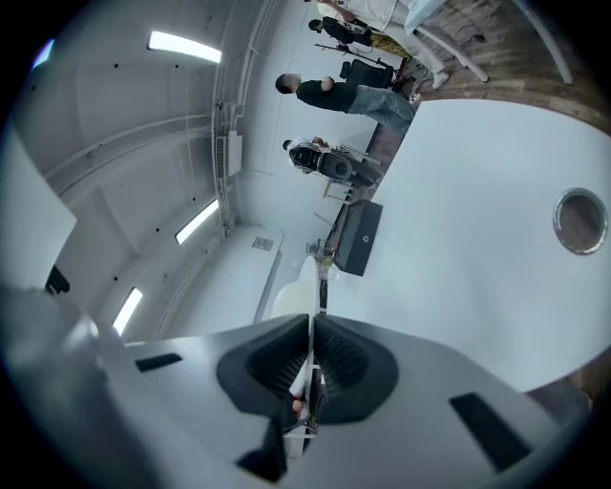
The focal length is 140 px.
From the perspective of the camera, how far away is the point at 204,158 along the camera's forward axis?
2.339 m

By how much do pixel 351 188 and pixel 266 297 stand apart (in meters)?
3.136

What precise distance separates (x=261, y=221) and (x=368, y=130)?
3.508 m

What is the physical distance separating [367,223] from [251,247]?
3.598 metres

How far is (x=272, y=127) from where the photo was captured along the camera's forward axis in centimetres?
246.9

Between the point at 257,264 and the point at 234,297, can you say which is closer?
the point at 234,297

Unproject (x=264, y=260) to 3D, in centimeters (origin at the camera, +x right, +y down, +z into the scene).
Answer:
(-112.6, 41.5, 346.5)

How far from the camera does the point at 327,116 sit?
227.7 cm

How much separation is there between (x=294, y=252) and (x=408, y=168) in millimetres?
3672

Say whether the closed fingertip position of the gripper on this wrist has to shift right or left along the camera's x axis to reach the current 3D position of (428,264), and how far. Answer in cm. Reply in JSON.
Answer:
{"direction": "right", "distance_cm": 21.9}

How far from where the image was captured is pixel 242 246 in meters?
3.546

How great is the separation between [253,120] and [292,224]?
273.0 centimetres

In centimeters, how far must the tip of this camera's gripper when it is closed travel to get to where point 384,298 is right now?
28.6

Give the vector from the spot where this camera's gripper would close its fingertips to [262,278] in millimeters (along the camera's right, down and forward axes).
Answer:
(-1093, 741, 3037)

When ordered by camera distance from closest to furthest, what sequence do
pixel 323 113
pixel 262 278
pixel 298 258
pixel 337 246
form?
pixel 337 246 < pixel 323 113 < pixel 262 278 < pixel 298 258

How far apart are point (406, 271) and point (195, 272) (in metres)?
3.594

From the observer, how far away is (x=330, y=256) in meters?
3.708

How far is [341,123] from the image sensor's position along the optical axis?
2.352 meters

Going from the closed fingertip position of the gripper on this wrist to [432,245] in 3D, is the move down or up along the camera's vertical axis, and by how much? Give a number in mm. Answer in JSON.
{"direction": "up", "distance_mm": 49}

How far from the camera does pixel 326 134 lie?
251.6 cm

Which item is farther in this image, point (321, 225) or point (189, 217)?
point (321, 225)

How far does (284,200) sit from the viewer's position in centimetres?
355.9

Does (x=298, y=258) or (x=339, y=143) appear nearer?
(x=339, y=143)

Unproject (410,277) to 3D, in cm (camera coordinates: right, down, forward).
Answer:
(20.1, 6.8, 25.1)

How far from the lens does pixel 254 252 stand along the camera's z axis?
3.530 m

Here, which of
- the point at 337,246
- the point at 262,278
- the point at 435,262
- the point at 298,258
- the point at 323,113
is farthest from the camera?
the point at 298,258

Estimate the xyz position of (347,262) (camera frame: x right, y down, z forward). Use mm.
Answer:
(117, 58, 440)
